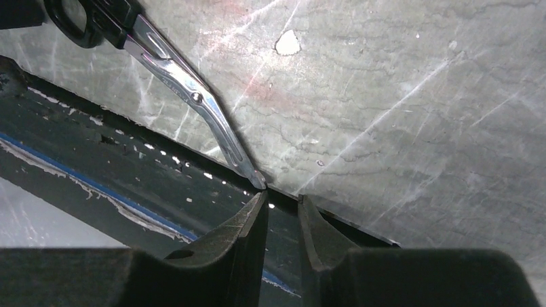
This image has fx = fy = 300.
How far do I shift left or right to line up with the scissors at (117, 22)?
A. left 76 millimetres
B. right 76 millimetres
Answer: A. left 76 millimetres
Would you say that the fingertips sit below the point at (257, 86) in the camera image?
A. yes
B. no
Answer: A. yes
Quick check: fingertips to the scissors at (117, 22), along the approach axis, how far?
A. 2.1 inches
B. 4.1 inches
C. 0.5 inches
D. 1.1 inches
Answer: A. 2.1 inches
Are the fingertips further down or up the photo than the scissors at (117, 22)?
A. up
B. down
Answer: B. down
